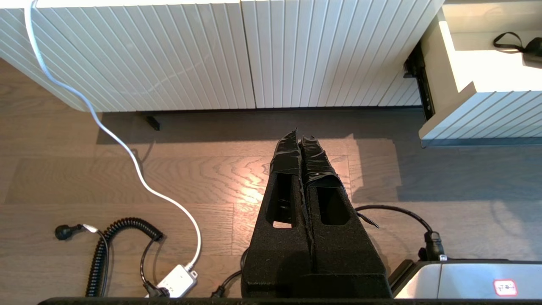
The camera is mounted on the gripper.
[request] Give me the depth of the drawer at pixel x=478, y=114. Round it.
[reply] The depth is 41 cm.
[request] Depth-wise, the surface at x=41, y=90 or the surface at x=236, y=228: which comes first?
[reply] The surface at x=236, y=228 is closer.
[request] For this photo, is the surface at x=142, y=185 or the surface at x=371, y=43 closer to the camera?
[reply] The surface at x=371, y=43 is closer to the camera.
[request] 50 cm — is the surface at x=131, y=127 closer than that to the camera? (Y/N)
[reply] N
[request] In this photo, does the surface at x=509, y=25 lie less than 32 cm from the point the shot was taken from? (Y/N)
[reply] N
